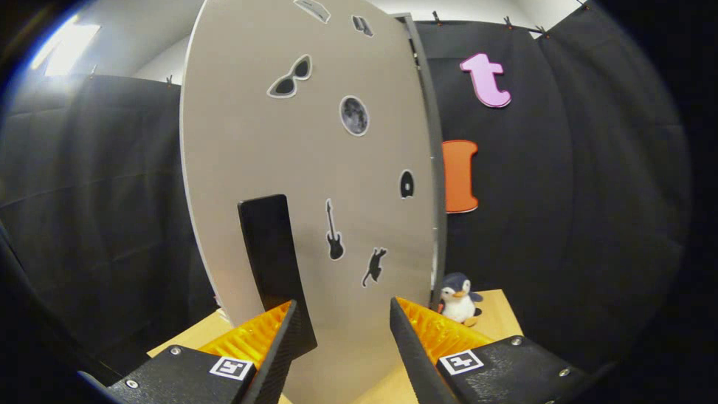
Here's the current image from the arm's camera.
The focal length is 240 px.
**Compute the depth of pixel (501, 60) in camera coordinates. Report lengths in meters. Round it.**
Roughly 0.76 meters.

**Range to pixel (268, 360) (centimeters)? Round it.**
About 8 centimeters.

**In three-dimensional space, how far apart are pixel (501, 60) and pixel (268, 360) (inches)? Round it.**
Around 50 inches.

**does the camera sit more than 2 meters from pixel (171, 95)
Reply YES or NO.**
NO

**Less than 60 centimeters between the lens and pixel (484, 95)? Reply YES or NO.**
NO

